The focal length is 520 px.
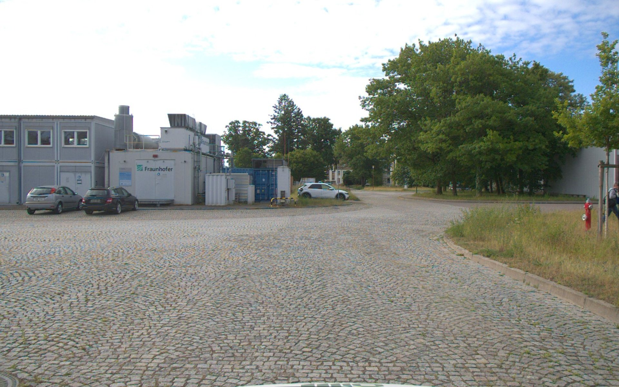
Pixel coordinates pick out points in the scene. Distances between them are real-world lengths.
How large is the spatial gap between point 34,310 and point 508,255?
9094mm

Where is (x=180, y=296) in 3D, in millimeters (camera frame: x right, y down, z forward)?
(-1856, 1408, 7225)

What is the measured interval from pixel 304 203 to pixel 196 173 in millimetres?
7866

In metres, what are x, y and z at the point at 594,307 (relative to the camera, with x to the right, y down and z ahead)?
(3.76, 1.50, 7.01)

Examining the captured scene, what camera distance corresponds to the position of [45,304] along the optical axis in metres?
6.61

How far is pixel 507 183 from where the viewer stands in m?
59.0

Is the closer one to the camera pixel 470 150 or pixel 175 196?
pixel 175 196

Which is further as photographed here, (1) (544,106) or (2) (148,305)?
(1) (544,106)

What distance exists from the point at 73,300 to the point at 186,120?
103 ft

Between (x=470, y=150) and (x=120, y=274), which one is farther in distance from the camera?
(x=470, y=150)

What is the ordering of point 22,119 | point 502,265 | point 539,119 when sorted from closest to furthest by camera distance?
point 502,265
point 22,119
point 539,119

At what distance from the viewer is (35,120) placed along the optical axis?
35.1m

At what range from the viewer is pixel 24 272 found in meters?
8.83

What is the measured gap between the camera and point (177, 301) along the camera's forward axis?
276 inches

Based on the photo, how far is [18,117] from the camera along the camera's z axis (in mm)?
35015

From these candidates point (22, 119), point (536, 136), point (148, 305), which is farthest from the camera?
point (536, 136)

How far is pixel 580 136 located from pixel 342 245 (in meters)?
7.22

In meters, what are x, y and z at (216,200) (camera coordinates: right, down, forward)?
(-6.63, 0.63, 35.24)

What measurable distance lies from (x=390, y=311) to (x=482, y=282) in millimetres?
2889

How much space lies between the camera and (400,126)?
5786cm

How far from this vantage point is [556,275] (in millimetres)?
8755

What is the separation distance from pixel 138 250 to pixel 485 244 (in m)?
8.69

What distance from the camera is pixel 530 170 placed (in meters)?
56.1
